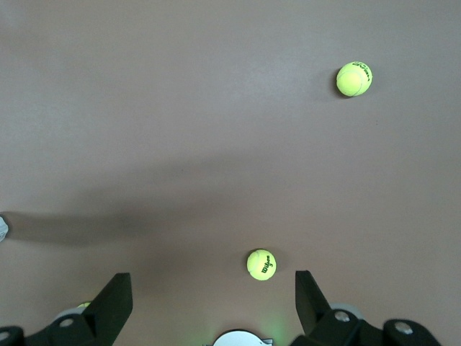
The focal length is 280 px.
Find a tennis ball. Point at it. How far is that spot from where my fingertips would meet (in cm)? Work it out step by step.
Where the fingertips would meet: at (213, 275), depth ≈ 16.4 cm
Tennis ball: at (354, 77), depth ≈ 54.6 cm
Ahead = object depth - fingertip depth = 54.6 - 16.4 = 38.2 cm
Right of the fingertips ≈ 25.2 cm
Down from the fingertips ≈ -25.0 cm
Total distance = √(ahead² + right² + down²) = √(38.2² + 25.2² + (-25.0)²) = 52.1 cm
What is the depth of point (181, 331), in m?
0.74
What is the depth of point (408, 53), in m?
0.58
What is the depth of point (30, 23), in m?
0.58
